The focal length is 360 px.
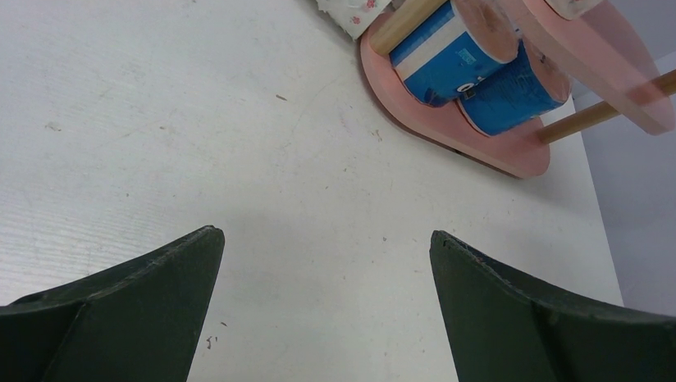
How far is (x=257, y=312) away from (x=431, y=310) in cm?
19.9

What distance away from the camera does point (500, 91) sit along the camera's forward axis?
0.445 metres

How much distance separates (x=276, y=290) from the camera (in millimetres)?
302

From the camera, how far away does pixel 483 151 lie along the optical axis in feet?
1.626

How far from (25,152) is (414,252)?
0.355 metres

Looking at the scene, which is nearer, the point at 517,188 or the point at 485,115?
the point at 485,115

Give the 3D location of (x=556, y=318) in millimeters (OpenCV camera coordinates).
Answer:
(40, 23, 63)

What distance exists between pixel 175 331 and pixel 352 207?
0.906 ft

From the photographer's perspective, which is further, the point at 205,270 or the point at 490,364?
the point at 205,270

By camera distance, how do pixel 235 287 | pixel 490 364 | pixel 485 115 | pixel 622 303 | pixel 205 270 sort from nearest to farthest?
pixel 490 364
pixel 205 270
pixel 235 287
pixel 485 115
pixel 622 303

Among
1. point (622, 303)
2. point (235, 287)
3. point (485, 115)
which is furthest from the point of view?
point (622, 303)

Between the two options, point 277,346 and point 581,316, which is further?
point 277,346

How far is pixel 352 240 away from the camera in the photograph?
1.185 ft

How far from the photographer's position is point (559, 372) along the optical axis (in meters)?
0.063

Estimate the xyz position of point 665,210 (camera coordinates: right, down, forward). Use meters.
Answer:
(0.616, 0.036, 0.661)

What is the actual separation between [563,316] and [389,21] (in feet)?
1.319

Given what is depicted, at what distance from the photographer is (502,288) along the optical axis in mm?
84

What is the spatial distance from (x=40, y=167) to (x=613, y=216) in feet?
3.016

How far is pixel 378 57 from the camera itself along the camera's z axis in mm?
432

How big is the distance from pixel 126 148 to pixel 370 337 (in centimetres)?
26.8

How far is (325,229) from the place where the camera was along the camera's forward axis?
0.347 m

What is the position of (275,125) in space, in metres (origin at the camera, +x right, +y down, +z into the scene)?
(-0.062, -0.065, 0.354)

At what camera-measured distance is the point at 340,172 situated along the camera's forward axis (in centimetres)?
38.1
